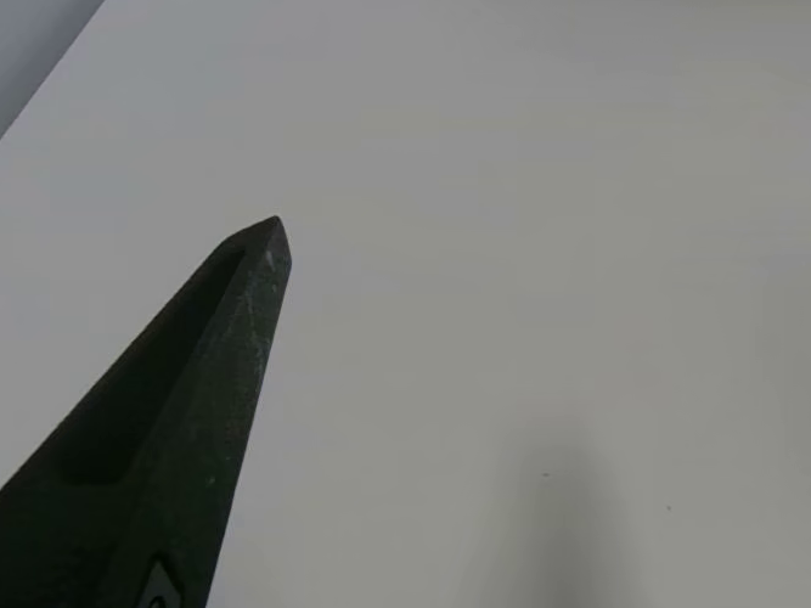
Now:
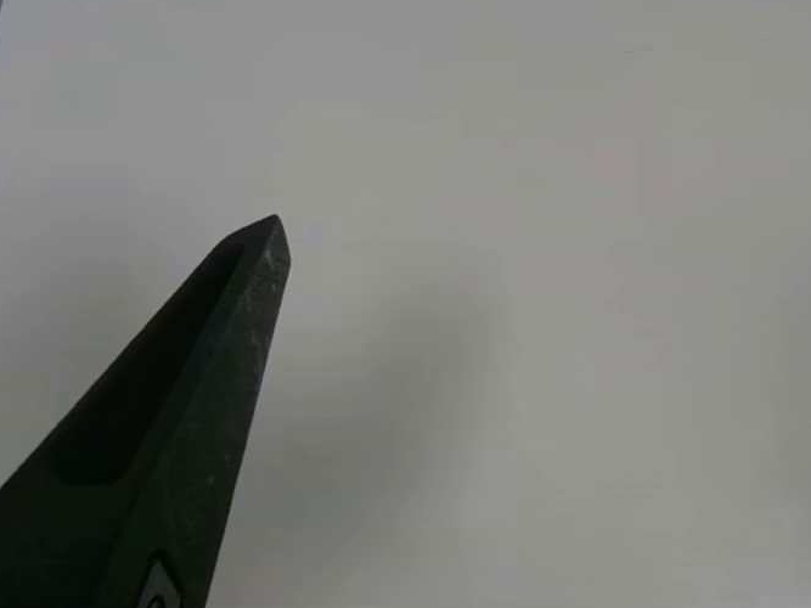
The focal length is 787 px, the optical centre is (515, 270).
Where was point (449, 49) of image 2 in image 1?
[464, 104]
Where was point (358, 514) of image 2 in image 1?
[329, 514]
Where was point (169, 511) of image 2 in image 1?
on the gripper
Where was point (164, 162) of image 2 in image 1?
[167, 189]
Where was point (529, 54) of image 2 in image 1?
[543, 105]
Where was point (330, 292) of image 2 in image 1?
[323, 292]
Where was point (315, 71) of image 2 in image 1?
[331, 121]
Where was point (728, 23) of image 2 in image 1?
[738, 82]
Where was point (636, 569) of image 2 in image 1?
[694, 578]
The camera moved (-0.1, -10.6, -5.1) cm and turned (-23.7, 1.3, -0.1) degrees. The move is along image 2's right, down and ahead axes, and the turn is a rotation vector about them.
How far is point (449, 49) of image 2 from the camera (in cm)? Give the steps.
In image 1: (464, 104)
Lens distortion: small
With the camera's turn undone = (464, 104) rotated by (23.7, -1.3, 0.1) degrees = (434, -295)
Parallax in y = -295 - 49 = -344 px
Pixels from centre = -295 - 270 = -565 px
Depth = (focal length * move down - pixels from centre * move ahead) / parallax = (787 * (-10.6) - (-565) * (-5.1)) / (-344) = (-8342.2 - 2881.5) / (-344) = -11223.7 / (-344) = 32.6 cm
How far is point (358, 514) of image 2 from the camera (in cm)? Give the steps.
In image 1: (329, 514)
Lens distortion: small
With the camera's turn undone = (329, 514) rotated by (23.7, -1.3, 0.1) degrees = (317, 181)
Parallax in y = 181 - 514 = -333 px
Pixels from centre = 181 - 270 = -89 px
Depth = (focal length * move down - pixels from centre * move ahead) / parallax = (787 * (-10.6) - (-89) * (-5.1)) / (-333) = (-8342.2 - 453.9) / (-333) = -8796.1 / (-333) = 26.4 cm
